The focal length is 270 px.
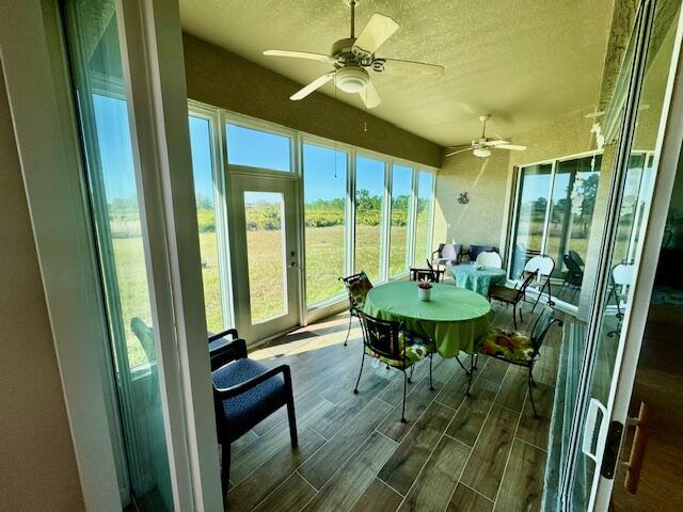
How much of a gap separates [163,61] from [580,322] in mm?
5161

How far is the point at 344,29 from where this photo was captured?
2.24m

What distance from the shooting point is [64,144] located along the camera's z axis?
3.18 ft

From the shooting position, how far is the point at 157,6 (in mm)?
619

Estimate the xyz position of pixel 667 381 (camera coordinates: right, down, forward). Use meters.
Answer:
(2.59, 1.00, 2.17)

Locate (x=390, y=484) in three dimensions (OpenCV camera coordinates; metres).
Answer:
(0.28, 1.34, 1.61)

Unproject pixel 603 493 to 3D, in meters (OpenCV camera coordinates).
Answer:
(0.67, 0.61, 0.70)

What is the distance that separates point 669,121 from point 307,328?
3616 mm

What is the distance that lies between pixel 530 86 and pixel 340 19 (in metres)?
2.50

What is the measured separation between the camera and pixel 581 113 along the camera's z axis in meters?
4.15

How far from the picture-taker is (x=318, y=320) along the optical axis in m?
3.99

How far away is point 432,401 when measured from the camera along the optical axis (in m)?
2.30

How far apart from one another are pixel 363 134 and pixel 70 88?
364cm

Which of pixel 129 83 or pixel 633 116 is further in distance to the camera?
pixel 633 116

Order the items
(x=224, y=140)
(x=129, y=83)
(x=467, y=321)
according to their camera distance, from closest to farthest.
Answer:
(x=129, y=83), (x=467, y=321), (x=224, y=140)

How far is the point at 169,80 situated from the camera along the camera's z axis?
0.66 m

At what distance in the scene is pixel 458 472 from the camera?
1.69m

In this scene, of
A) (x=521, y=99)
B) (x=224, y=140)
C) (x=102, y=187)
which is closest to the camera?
(x=102, y=187)

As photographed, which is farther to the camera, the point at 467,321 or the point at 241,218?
the point at 241,218

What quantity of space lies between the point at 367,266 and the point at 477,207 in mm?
3092

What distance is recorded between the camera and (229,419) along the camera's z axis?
1461 millimetres

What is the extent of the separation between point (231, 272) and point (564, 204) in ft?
17.4

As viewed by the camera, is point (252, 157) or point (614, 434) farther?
point (252, 157)
